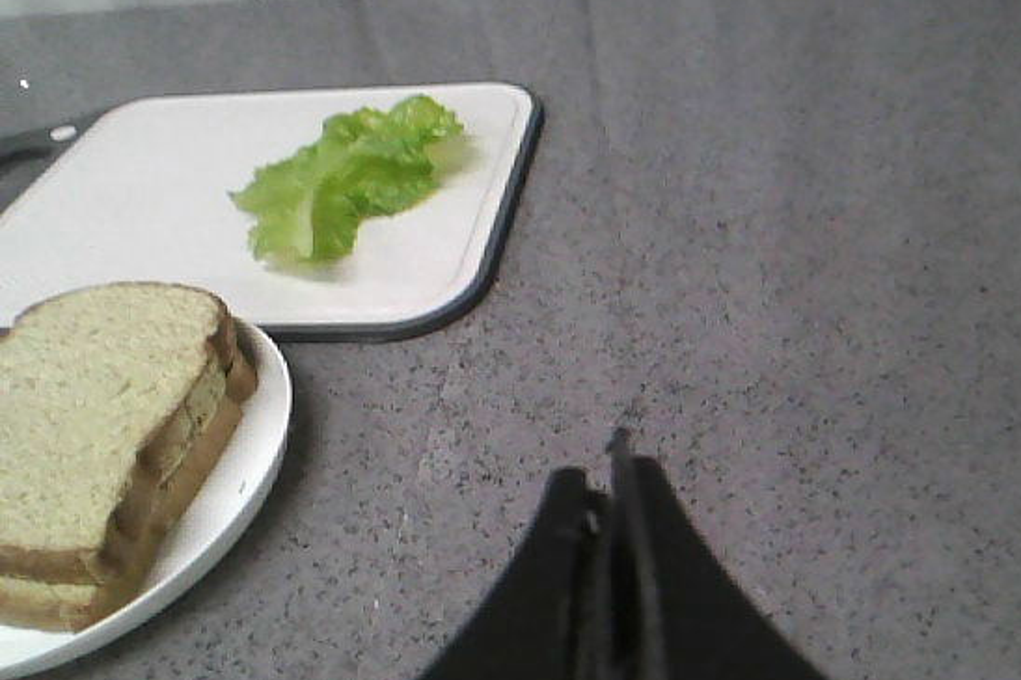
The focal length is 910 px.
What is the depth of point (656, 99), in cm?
57.7
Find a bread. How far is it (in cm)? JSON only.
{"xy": [94, 420], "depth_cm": 35.4}
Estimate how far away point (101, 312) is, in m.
0.406
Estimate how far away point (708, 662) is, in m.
0.071
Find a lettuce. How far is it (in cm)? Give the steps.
Location: (349, 181)
Opposite edges: (252, 247), (448, 108)
Size in the image = sqrt((448 - 252)**2 + (247 - 108)**2) = 240 px
Real size ~ 13.7 cm
Distance from the camera = focal length * real size / size in the image = 910 * 13.7 / 240 = 51.9 cm
